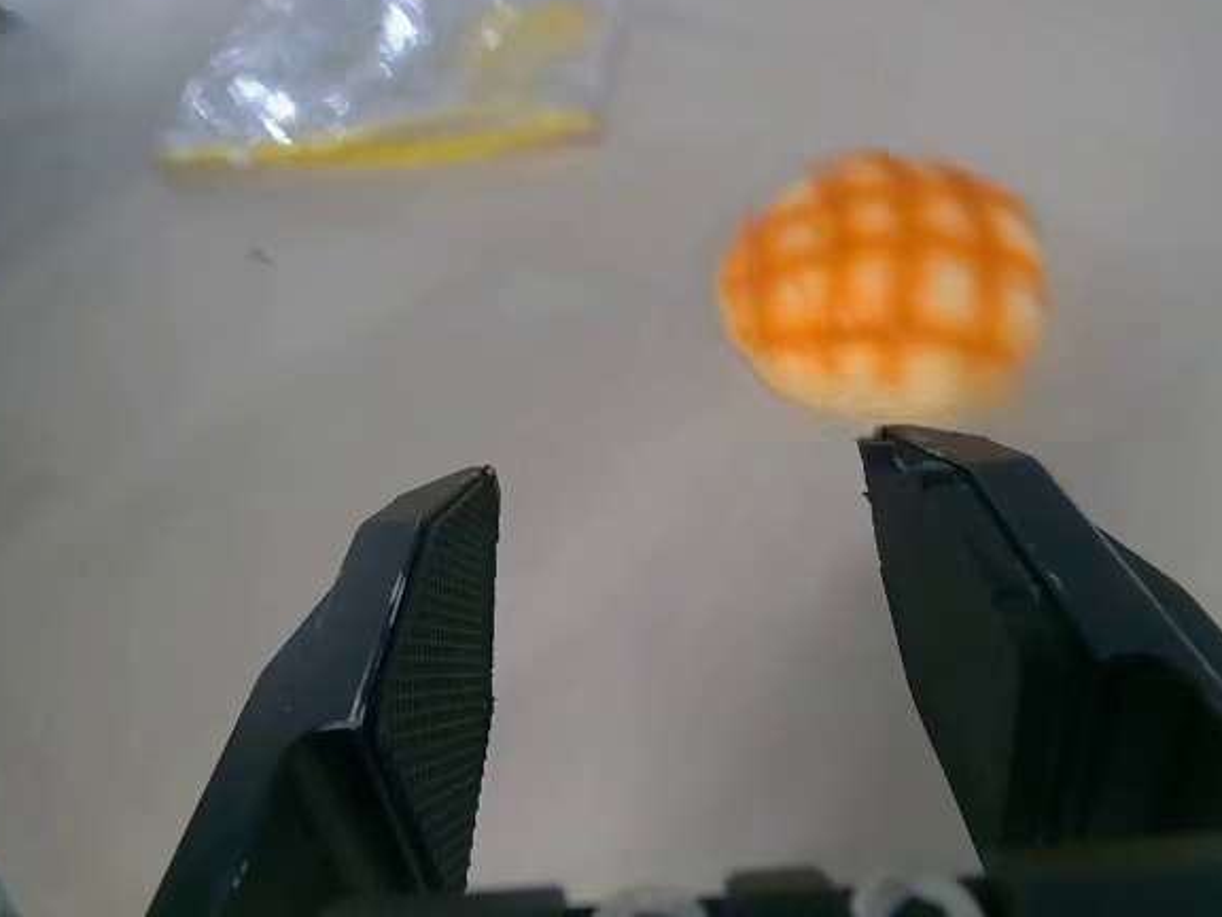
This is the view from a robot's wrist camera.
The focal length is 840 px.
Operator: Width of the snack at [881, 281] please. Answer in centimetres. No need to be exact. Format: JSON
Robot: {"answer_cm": 9}
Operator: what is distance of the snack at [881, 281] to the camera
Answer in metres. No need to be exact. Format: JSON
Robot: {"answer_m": 0.23}
